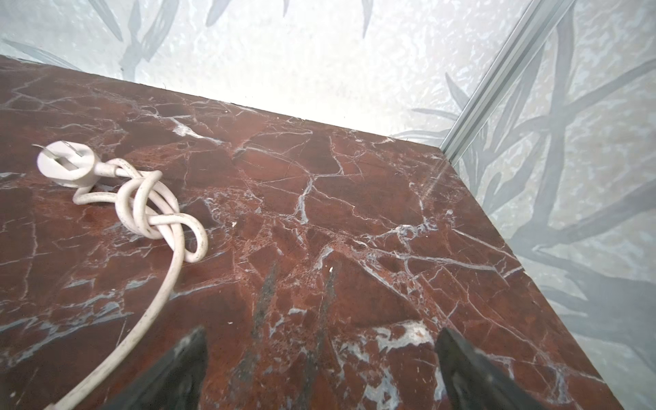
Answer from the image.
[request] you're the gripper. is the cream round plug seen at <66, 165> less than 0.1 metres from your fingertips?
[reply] No
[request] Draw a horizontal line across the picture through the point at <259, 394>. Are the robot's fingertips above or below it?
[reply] Above
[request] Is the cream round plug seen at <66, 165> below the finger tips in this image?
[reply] No
